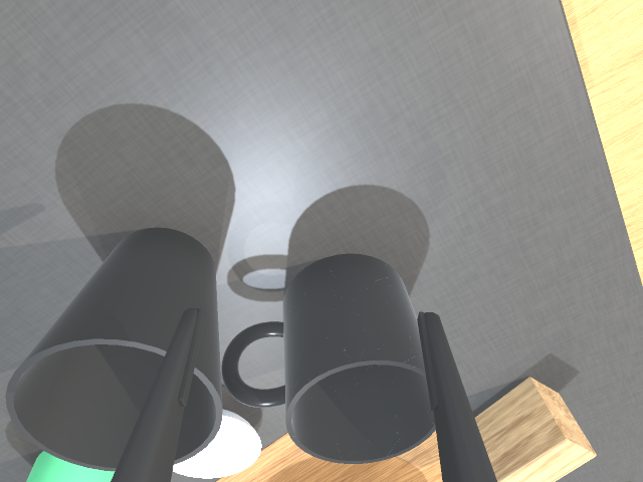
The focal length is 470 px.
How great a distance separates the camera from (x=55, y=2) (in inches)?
8.44

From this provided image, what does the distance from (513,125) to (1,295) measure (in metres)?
0.327

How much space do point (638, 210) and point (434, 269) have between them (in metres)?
1.302

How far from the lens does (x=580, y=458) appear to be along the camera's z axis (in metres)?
0.353

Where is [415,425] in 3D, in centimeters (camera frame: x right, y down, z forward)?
(5.5, 10.7, 27.6)

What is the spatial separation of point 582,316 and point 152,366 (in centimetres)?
30.4

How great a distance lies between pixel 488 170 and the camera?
0.280 metres

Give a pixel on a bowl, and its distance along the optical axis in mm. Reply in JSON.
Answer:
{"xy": [224, 451], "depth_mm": 395}

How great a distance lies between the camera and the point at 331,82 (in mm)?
244

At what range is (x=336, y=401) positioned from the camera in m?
0.306

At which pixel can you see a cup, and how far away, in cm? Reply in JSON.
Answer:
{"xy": [115, 381], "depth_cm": 26.3}

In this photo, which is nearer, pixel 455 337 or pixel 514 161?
pixel 514 161

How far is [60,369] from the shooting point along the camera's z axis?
238 mm

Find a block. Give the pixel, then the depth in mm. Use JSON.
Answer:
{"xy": [532, 435], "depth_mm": 359}

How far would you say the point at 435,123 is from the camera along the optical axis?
0.261m

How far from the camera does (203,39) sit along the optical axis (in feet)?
0.748

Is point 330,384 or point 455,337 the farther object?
point 455,337

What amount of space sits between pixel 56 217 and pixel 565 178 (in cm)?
30.1

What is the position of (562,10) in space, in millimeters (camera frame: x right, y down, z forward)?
(119, -114, 235)

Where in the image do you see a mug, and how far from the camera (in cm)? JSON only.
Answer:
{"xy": [335, 336], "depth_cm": 24.6}
